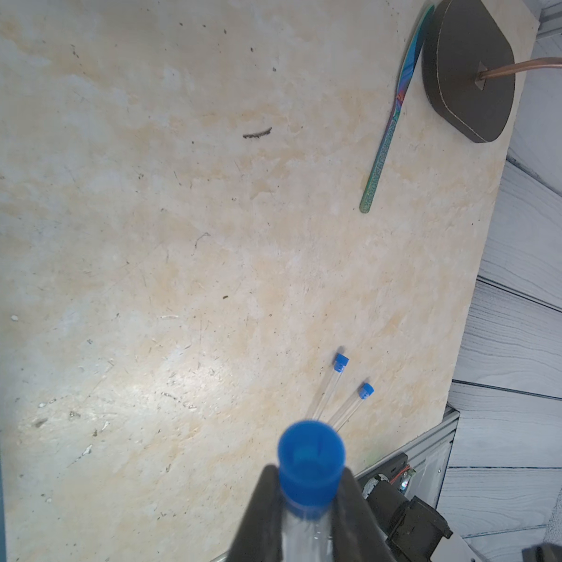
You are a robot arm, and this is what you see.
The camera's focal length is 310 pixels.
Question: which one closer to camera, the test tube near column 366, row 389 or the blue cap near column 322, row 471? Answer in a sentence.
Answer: Of the test tube near column 366, row 389 and the blue cap near column 322, row 471, the lower depth value goes to the blue cap.

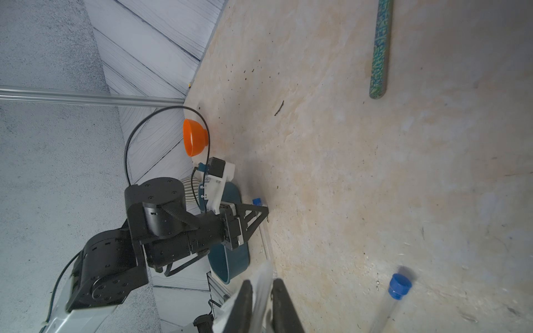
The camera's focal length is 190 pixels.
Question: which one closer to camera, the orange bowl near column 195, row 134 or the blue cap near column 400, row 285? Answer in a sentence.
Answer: Of the orange bowl near column 195, row 134 and the blue cap near column 400, row 285, the lower depth value goes to the blue cap.

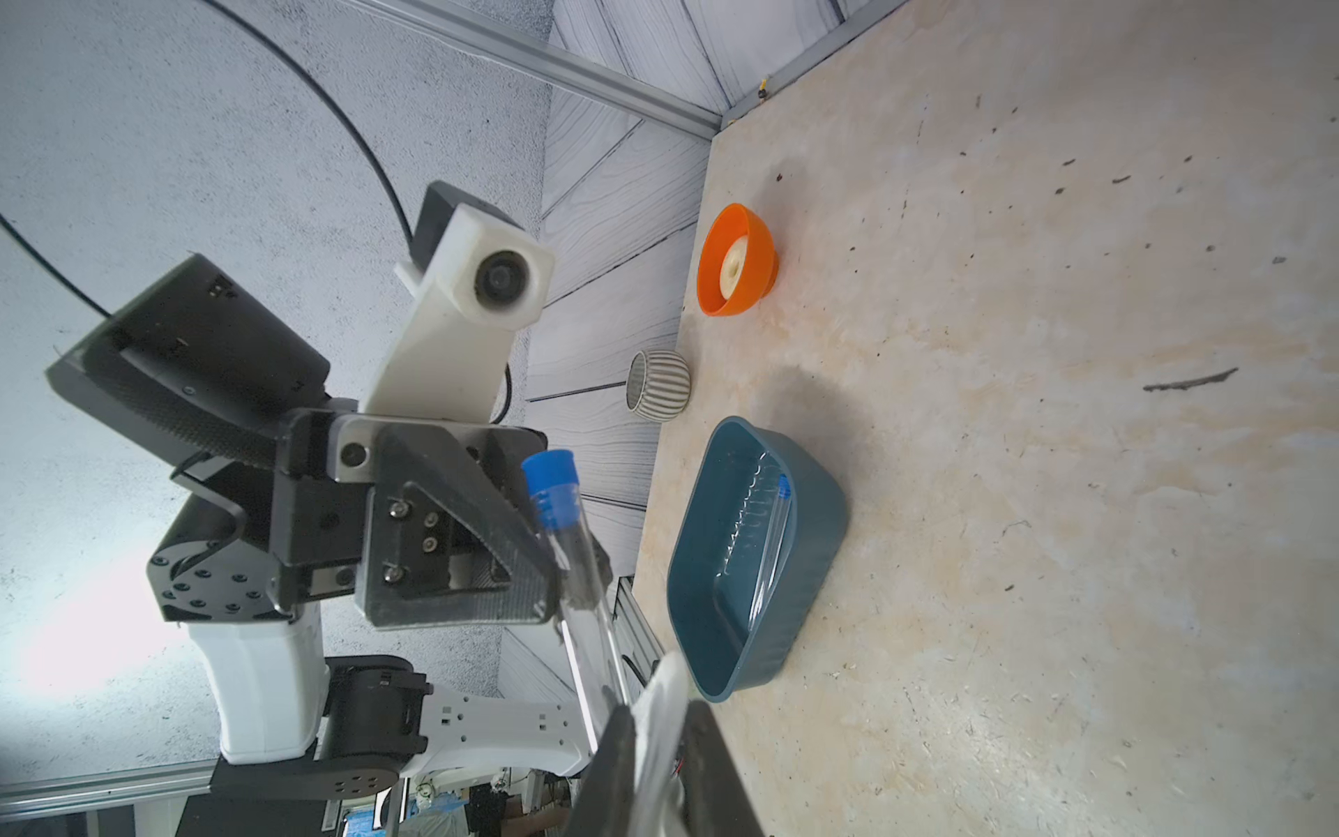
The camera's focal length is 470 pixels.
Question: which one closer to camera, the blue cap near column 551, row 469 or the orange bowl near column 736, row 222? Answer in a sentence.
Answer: Of the blue cap near column 551, row 469 and the orange bowl near column 736, row 222, the lower depth value goes to the blue cap.

